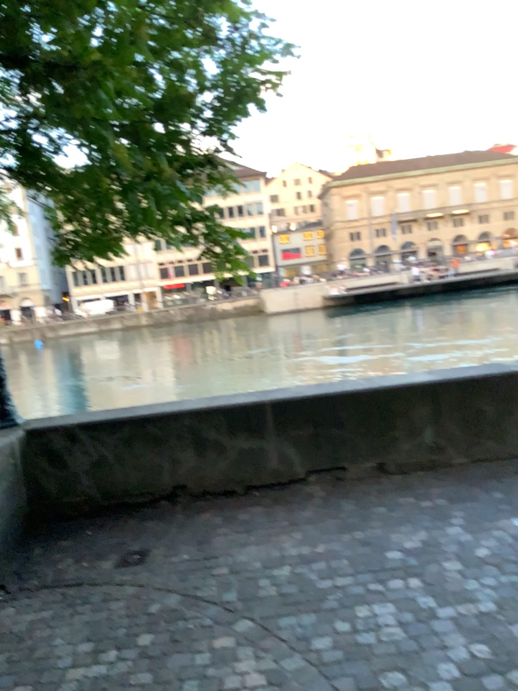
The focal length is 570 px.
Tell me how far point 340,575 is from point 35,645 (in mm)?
1575

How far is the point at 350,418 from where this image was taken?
14.4ft

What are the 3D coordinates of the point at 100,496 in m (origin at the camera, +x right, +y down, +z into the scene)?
(-1.26, 1.27, 4.55)

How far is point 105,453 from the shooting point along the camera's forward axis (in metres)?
4.49

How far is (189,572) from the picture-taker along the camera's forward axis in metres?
3.35

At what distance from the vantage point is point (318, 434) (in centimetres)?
441

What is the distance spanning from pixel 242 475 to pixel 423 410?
1.49 m

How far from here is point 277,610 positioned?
2795mm

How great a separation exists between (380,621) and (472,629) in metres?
0.39

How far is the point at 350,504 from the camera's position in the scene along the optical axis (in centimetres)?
401

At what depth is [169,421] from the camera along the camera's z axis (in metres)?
4.45

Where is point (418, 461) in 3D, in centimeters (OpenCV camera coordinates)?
(124, 96, 441)

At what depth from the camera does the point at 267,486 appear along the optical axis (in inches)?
177

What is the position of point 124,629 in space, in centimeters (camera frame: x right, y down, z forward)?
(-67, 145, 284)

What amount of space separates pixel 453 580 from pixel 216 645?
1.20 m

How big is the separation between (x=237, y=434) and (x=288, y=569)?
140 centimetres

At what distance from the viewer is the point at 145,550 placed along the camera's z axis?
12.3ft
